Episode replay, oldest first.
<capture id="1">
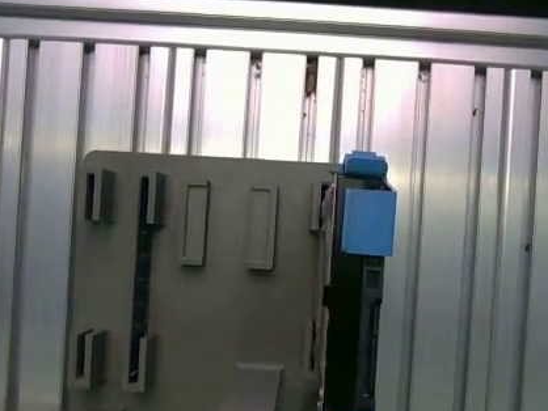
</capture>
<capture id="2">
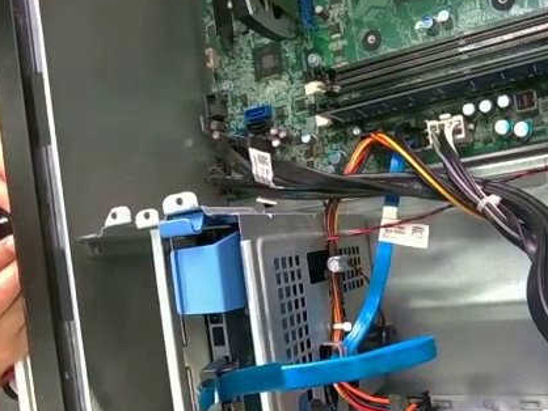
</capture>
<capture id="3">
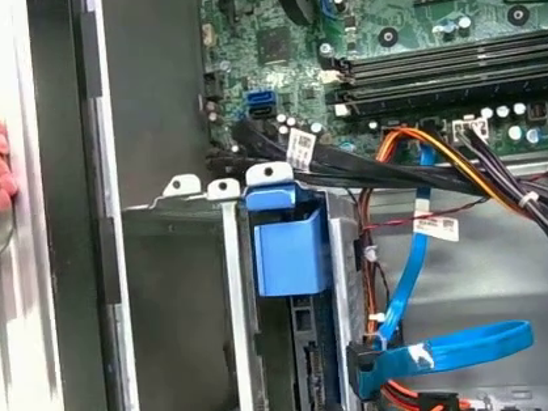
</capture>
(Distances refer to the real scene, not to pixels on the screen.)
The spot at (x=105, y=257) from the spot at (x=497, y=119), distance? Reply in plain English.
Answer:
I get 9 inches.
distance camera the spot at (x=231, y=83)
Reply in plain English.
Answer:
About 14 inches.
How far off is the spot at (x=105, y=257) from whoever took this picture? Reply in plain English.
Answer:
I'd say 8 inches.
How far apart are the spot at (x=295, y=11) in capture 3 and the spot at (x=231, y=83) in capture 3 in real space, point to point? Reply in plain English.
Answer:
Roughly 3 inches.
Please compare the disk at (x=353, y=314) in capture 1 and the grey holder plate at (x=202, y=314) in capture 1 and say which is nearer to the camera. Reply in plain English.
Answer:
The disk is closer.
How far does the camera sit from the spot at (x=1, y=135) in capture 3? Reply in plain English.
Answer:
About 16 inches.
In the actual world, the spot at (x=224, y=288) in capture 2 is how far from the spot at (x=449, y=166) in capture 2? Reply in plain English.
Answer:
My estimate is 5 inches.
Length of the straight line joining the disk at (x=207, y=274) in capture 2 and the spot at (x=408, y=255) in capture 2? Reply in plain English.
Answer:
I get 6 inches.
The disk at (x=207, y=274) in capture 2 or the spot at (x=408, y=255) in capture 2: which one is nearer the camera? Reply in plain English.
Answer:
It looks like the disk at (x=207, y=274) in capture 2 is nearer.
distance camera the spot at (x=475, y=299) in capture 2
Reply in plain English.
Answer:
About 12 inches from the camera.
